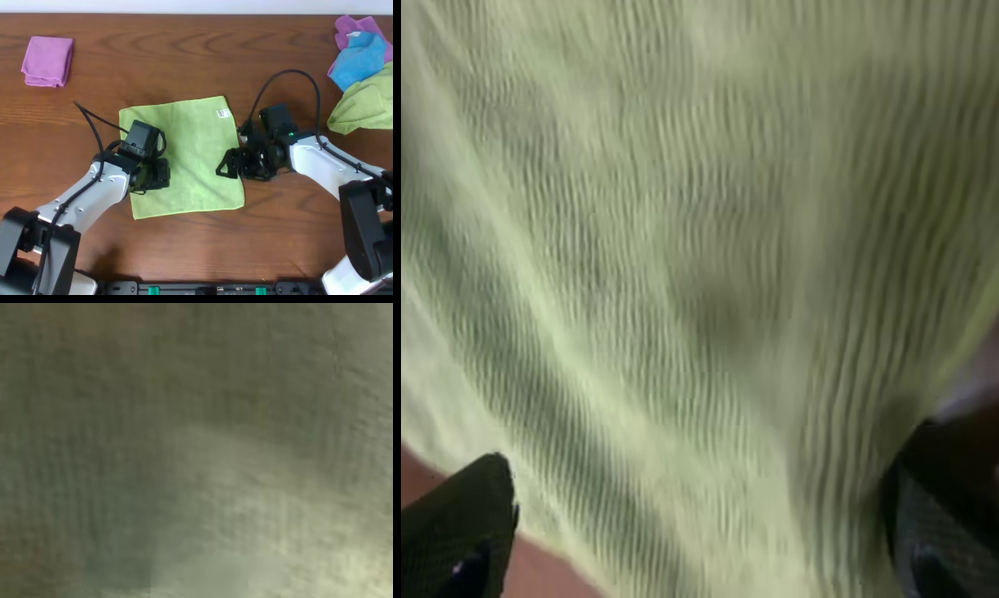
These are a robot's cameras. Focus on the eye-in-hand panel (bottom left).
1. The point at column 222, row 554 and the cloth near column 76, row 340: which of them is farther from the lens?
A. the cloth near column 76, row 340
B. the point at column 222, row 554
B. the point at column 222, row 554
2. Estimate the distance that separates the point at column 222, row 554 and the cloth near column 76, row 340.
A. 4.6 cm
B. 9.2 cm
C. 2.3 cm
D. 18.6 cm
A. 4.6 cm
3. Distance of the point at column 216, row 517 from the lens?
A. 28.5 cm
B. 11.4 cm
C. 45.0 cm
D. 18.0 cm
B. 11.4 cm
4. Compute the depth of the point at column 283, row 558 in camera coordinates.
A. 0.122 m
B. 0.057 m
A. 0.122 m
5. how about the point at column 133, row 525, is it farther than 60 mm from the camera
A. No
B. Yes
B. Yes
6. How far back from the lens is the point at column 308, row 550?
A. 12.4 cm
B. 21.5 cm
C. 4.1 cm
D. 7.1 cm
A. 12.4 cm
